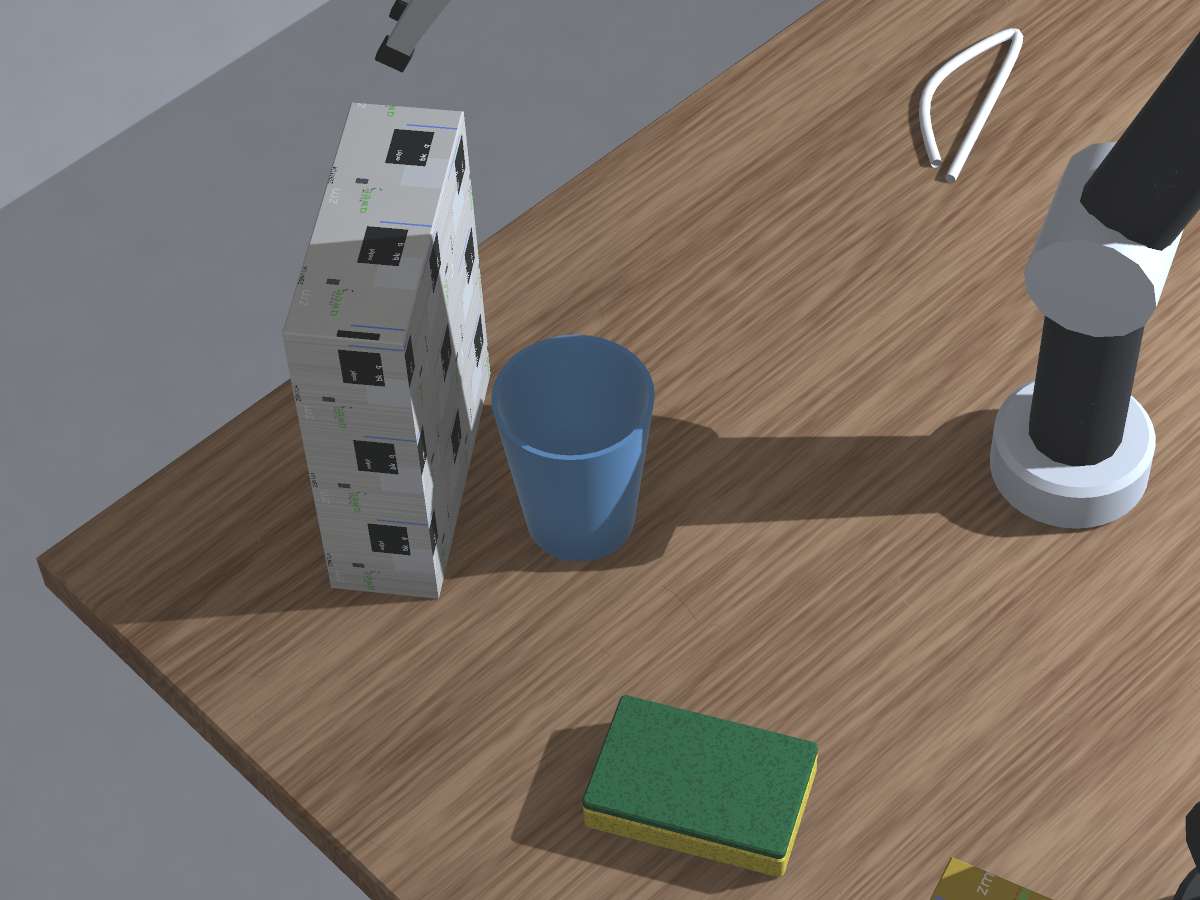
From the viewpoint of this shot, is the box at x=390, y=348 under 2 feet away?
no
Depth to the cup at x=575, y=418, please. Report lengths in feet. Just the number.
4.6
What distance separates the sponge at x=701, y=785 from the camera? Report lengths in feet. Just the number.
4.2
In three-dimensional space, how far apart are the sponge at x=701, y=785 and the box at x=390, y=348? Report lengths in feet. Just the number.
0.9
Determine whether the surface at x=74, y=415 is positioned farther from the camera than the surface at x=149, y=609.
yes
